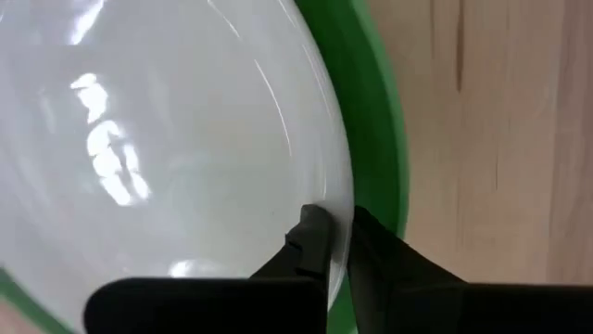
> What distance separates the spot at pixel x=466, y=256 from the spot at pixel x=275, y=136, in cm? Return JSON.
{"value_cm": 10.7}
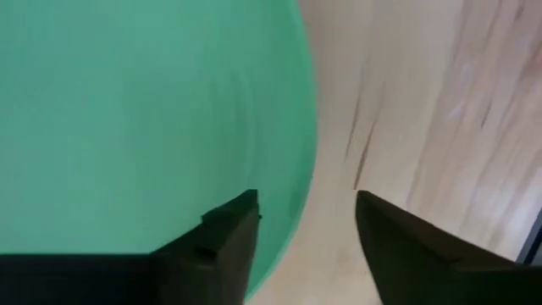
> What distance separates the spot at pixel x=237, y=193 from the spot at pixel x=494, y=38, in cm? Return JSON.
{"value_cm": 15.4}
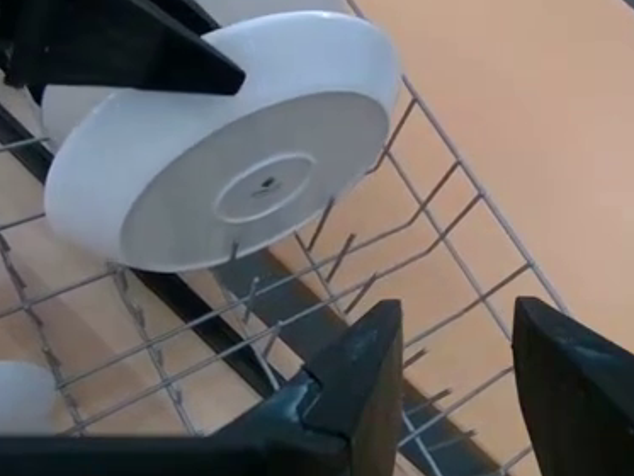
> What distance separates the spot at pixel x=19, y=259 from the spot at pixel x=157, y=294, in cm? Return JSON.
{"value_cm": 10.9}
